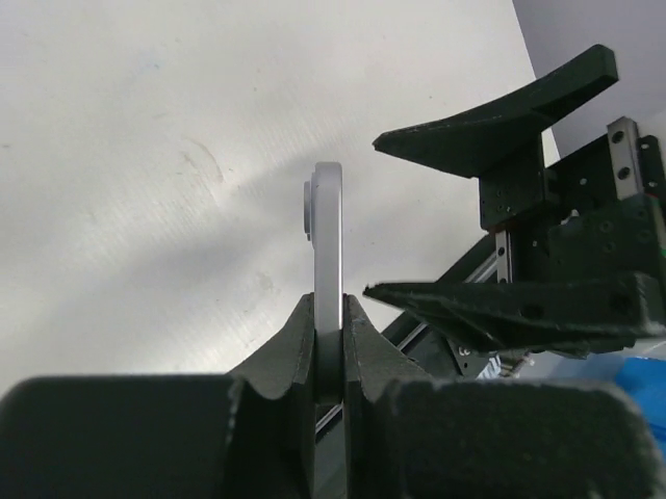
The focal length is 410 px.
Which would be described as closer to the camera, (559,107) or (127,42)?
(559,107)

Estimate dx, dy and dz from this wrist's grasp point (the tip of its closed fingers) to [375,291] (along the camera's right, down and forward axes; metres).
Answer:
(0.022, 0.001, 0.063)

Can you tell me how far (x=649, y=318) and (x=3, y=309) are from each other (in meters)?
0.34

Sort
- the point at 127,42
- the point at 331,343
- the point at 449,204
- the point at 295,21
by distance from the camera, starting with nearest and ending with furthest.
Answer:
the point at 331,343, the point at 127,42, the point at 295,21, the point at 449,204

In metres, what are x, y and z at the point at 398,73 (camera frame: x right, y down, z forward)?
(0.067, -0.195, 0.434)

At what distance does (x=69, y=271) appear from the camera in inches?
10.69

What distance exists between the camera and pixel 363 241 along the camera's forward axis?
40.8cm

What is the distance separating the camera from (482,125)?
22.5 cm

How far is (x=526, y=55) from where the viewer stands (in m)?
0.57

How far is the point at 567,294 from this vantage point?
17.2cm

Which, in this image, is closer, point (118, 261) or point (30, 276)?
point (30, 276)

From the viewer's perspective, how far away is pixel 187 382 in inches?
1.34

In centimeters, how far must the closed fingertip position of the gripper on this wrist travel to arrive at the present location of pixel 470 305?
7.8

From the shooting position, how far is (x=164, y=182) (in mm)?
305

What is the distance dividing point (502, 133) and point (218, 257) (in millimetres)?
223

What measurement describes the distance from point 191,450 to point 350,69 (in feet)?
1.38

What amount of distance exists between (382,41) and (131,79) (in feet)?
0.83

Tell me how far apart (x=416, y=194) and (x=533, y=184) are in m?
0.22

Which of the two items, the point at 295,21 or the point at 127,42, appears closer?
the point at 127,42

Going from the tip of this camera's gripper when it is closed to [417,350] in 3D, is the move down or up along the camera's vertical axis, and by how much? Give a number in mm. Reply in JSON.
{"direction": "down", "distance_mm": 86}

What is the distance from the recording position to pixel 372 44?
416mm

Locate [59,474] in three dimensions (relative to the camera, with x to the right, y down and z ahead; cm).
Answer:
(-2.0, 1.6, 3.0)

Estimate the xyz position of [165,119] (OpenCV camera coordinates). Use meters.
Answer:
(-0.128, -0.103, 0.306)

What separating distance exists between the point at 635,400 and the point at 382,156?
1.954 ft

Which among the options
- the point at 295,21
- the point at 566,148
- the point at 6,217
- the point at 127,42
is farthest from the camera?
the point at 566,148

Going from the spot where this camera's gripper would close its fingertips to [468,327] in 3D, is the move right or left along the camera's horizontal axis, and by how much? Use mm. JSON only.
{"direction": "right", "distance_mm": 77}

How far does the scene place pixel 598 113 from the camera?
58.6cm
